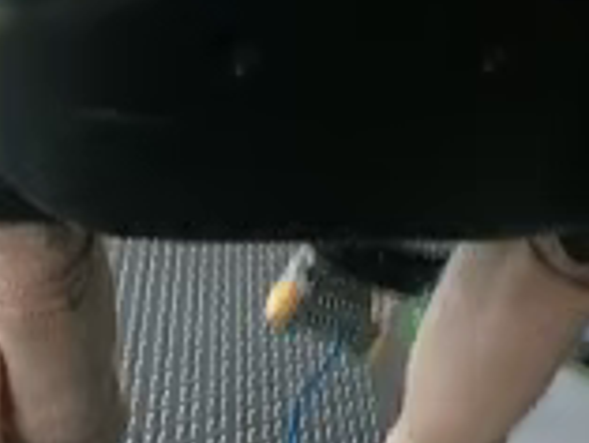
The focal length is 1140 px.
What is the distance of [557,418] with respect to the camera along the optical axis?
97.6 centimetres

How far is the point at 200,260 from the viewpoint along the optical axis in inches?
33.87

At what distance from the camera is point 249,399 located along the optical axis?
28.98 inches

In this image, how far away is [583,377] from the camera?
1.082 m

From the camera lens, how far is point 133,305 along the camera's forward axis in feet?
2.485

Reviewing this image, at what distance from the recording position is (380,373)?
0.862 metres

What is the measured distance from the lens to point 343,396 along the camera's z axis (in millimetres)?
804
